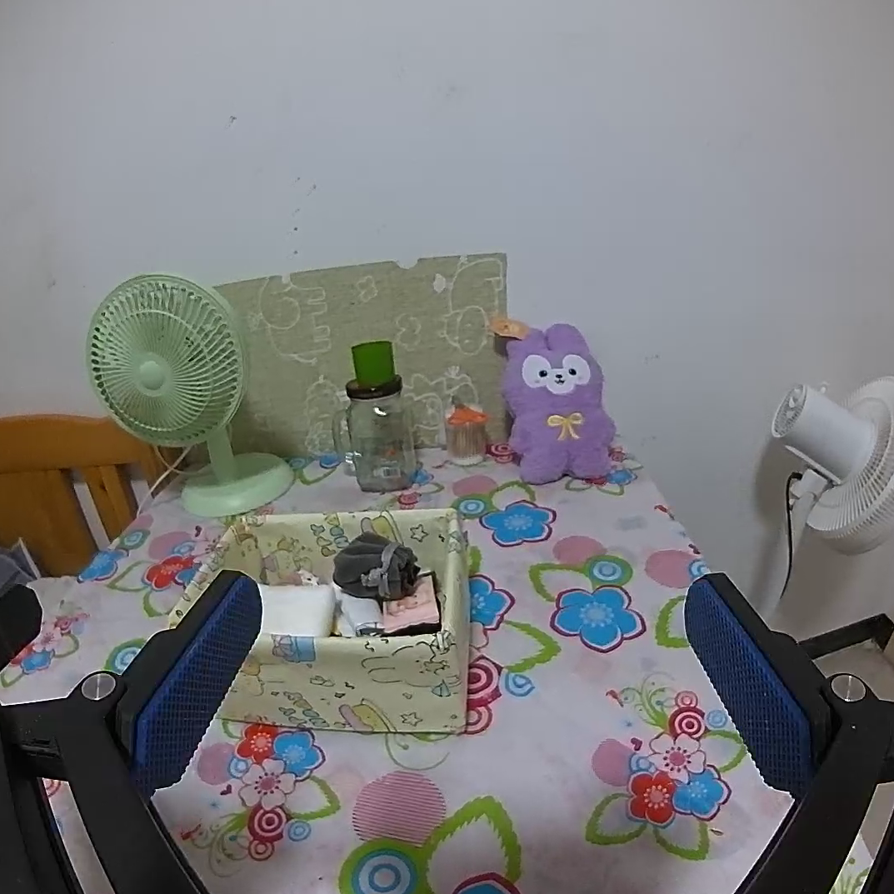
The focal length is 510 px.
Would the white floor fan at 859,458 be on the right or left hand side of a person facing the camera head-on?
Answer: left
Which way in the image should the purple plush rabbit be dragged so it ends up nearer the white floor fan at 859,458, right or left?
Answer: right
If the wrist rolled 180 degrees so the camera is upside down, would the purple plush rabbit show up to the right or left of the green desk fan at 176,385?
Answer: left
